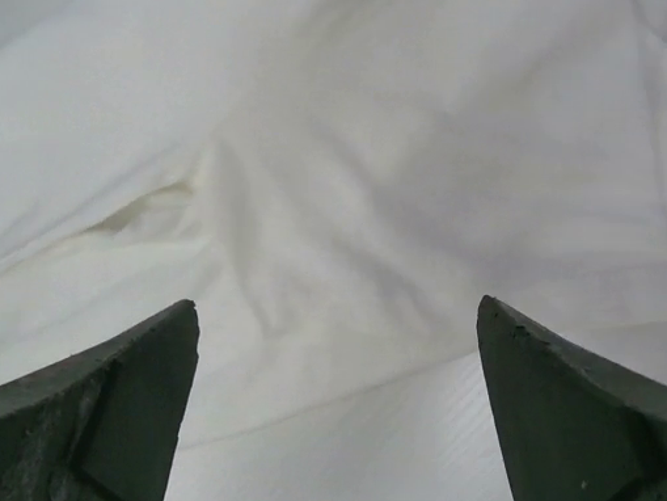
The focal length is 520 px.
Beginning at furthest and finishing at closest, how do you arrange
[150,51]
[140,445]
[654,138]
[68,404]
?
[150,51]
[654,138]
[140,445]
[68,404]

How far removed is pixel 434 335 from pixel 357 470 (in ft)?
0.28

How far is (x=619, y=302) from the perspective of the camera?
0.22 m

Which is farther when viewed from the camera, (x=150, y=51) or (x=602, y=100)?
(x=150, y=51)

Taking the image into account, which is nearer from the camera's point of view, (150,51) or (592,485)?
(592,485)

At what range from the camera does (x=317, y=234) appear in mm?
252

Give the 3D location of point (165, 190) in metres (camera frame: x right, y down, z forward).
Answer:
(-0.087, -0.031, 0.269)

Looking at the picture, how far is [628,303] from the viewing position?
223 millimetres

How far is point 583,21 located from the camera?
8.30 inches

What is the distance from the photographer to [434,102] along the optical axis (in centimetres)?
23.1

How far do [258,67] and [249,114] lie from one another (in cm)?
2.3

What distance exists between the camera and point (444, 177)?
0.769 feet

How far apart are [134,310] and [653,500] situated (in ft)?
0.87

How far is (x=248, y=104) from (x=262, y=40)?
0.102 feet

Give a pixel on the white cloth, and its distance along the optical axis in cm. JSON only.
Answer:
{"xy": [366, 159], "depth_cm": 24.1}

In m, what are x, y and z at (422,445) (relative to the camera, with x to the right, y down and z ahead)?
(0.044, 0.097, 0.256)

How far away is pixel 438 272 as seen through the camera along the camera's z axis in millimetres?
241

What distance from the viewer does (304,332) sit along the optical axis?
262 mm
